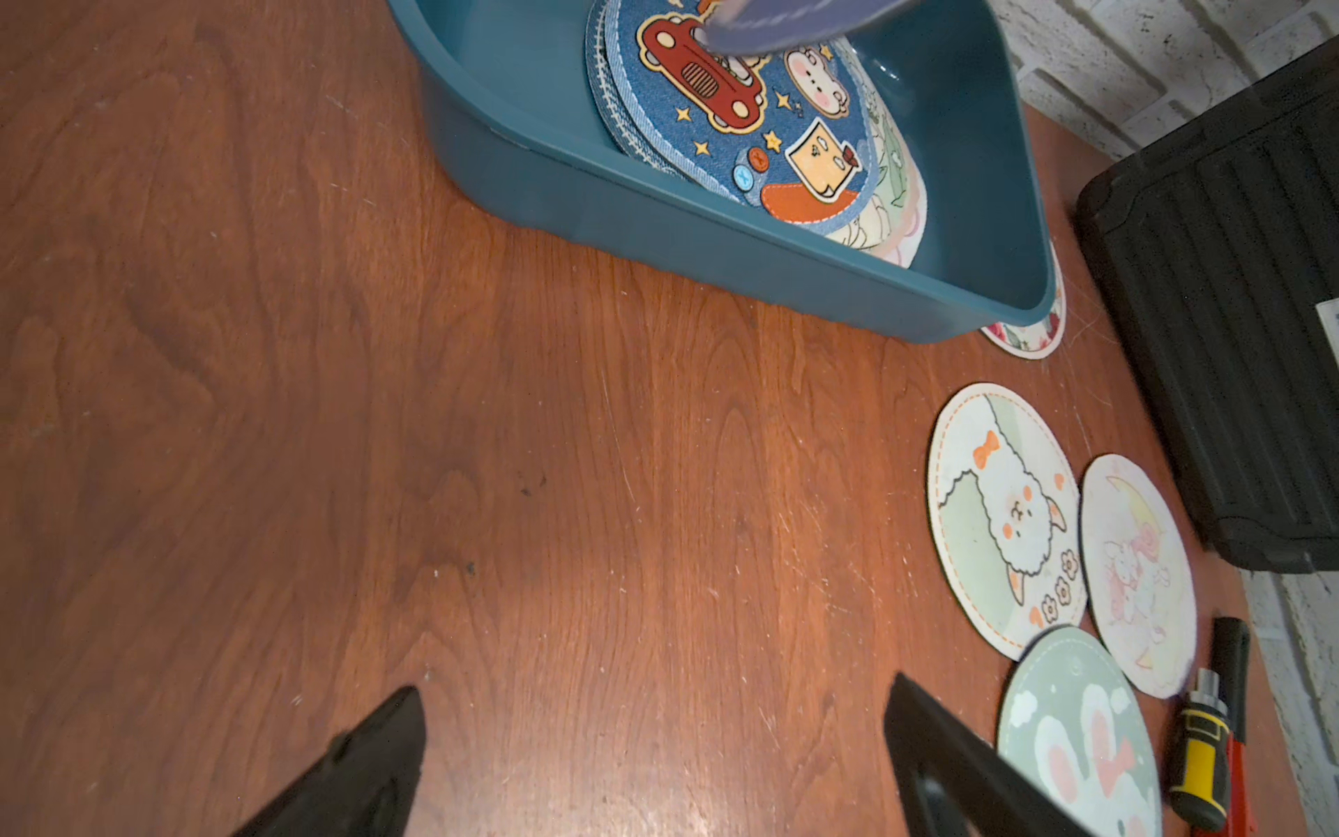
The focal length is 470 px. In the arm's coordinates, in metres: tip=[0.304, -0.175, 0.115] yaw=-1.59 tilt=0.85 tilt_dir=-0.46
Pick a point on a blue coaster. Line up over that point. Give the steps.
Blue coaster: at (760, 126)
Going straight down, the gripper lands at: (548, 635)
Offset right in the picture ≈ 0.101 m
Offset up in the picture ≈ 0.253 m
Picture right, in the arm's axes = (cos(yaw), sin(yaw)) = (cos(-1.59), sin(-1.59)) = (-0.019, -1.000)
Picture up, in the arm's axes = (-sin(yaw), cos(yaw)) = (1.000, -0.019)
Move = offset right × picture right + offset up × picture up = 0.101 × (-0.019, -1.000) + 0.253 × (1.000, -0.019) = (0.251, -0.106) m
Goal = tip + move = (0.304, -0.175) + (0.251, -0.106) = (0.555, -0.281) m
Distance to move = √(0.251² + (-0.106)²) = 0.272 m
Lined up before moving (within 0.02 m)? 0.272 ≥ 0.02, so no
